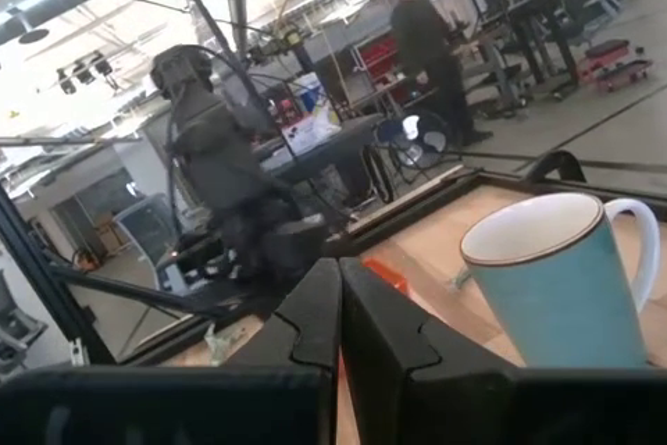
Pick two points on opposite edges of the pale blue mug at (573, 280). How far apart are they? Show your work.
True size ≈ 12.7 cm
Endpoints: (477, 280), (653, 280)
Apparent size = 653 - 477 = 176 px
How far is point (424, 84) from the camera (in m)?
4.031
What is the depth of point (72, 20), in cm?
380.8
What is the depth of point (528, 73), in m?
3.877
